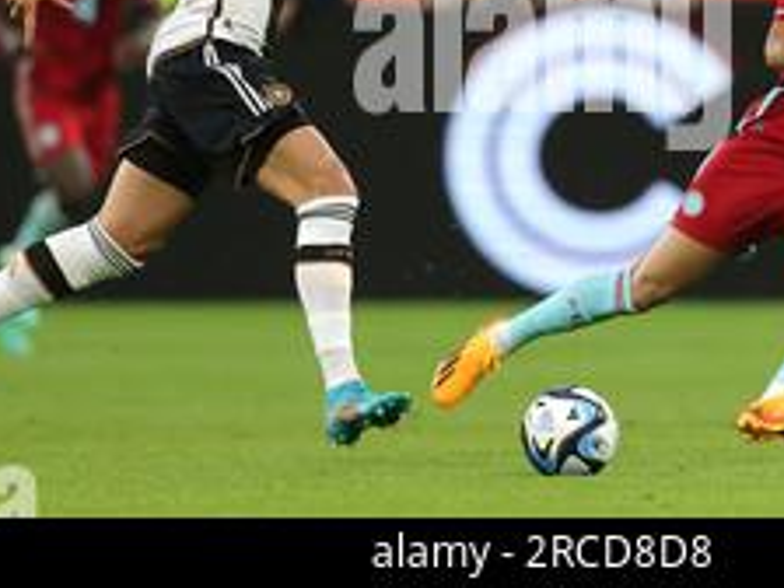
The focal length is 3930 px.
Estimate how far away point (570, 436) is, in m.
11.188
